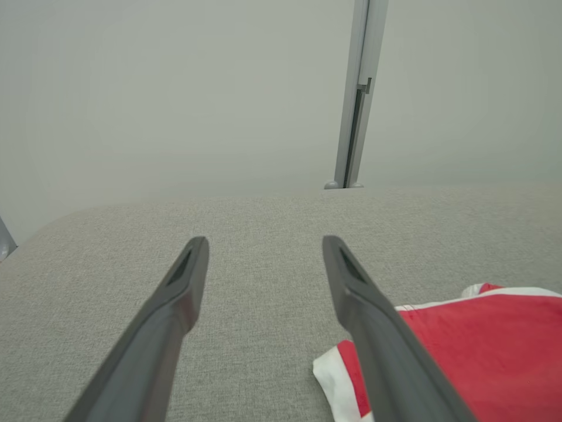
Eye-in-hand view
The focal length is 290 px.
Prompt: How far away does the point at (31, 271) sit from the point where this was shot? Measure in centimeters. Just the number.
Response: 31.1

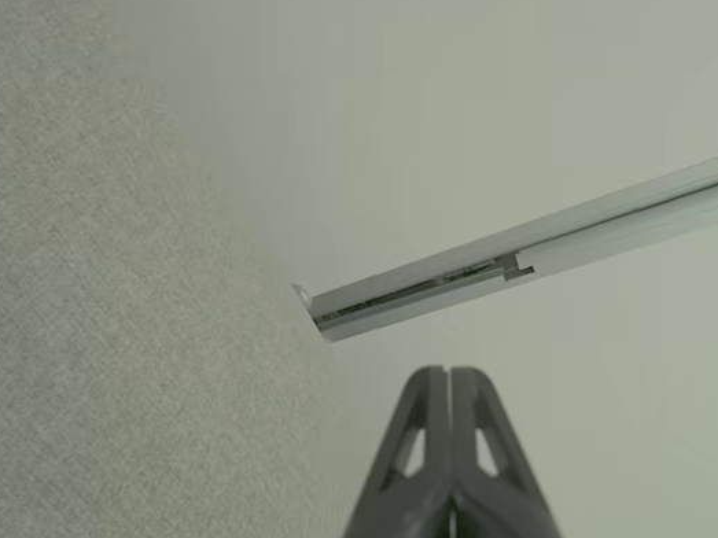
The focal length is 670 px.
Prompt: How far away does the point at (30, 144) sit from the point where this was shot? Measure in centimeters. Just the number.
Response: 27.5

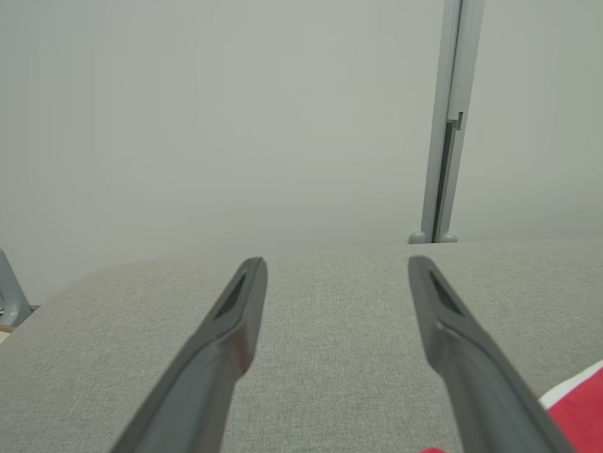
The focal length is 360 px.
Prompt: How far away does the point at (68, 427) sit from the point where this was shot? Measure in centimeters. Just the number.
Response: 26.1

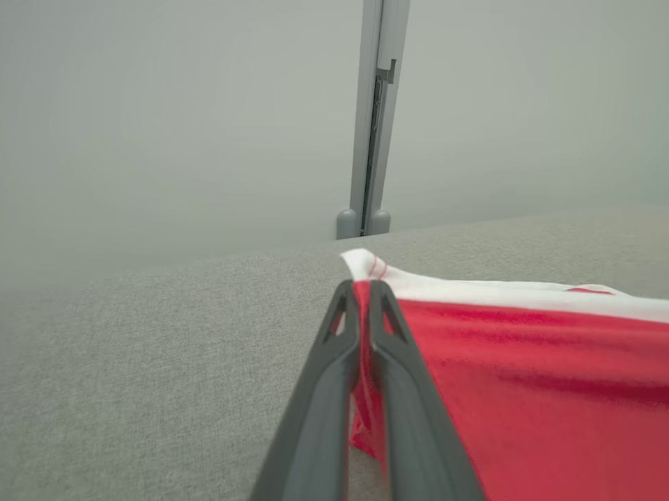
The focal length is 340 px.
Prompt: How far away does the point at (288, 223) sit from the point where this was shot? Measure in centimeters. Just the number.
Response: 67.8

